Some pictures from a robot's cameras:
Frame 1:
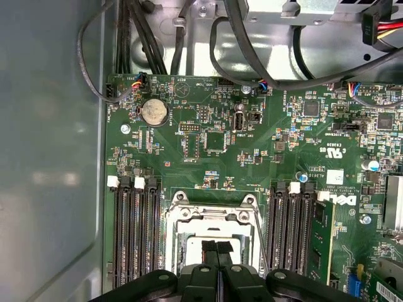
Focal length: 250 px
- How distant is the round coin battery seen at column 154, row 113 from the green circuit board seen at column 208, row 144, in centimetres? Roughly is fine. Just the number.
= 5
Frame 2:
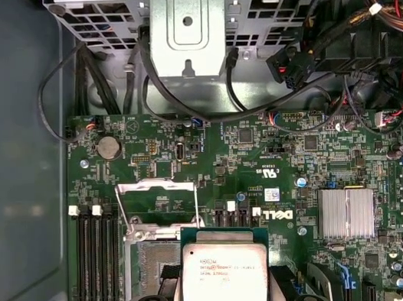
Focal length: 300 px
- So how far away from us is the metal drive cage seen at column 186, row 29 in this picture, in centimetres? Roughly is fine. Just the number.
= 20
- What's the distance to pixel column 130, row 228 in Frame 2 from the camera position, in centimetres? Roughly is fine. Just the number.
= 26
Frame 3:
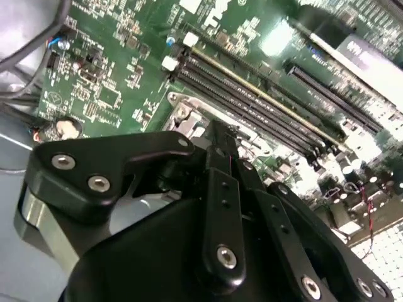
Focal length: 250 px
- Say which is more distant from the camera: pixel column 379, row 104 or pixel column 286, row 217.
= pixel column 379, row 104
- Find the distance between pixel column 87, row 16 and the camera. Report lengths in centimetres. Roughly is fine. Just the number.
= 17
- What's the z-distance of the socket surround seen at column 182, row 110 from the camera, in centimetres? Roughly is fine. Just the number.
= 20
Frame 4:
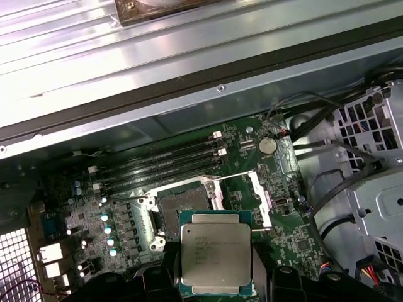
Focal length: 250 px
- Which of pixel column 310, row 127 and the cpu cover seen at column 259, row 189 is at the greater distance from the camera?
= pixel column 310, row 127
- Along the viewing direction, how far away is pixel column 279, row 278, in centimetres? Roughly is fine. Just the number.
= 10
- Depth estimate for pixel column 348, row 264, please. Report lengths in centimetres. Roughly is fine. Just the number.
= 30
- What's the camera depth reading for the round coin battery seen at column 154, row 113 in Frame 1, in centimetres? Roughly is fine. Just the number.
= 19
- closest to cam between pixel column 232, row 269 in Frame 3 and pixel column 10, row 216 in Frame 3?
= pixel column 232, row 269 in Frame 3
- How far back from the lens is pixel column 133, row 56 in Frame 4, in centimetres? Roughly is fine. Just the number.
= 33
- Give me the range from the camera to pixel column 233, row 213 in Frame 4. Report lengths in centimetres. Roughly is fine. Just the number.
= 16
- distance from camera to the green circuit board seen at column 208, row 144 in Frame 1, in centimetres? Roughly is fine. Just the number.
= 20
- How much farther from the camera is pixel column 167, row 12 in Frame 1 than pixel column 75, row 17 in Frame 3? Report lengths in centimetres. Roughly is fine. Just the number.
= 4
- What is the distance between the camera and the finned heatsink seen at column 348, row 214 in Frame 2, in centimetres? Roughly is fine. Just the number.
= 25
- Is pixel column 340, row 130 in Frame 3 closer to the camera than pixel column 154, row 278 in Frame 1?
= No.
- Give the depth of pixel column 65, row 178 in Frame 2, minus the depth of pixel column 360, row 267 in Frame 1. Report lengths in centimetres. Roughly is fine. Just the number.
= 8
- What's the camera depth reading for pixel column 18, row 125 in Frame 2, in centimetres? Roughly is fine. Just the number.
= 22
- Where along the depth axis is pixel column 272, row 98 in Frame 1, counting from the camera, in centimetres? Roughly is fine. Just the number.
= 20
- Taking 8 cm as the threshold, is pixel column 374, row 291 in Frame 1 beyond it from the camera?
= Yes.
